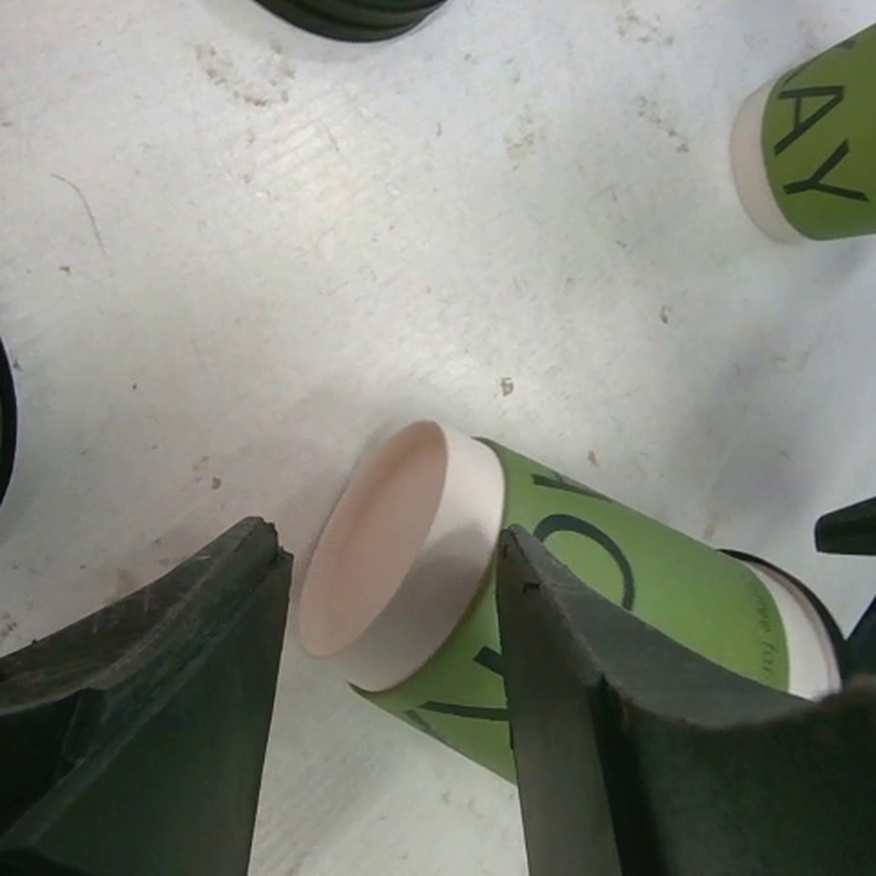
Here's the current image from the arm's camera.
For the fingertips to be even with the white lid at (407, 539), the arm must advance 0.7 cm.
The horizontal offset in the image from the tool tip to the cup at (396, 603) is 0.2 cm to the right.
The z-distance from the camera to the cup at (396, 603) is 15.7 cm.
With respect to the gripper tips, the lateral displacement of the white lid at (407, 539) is 0.4 cm to the right.
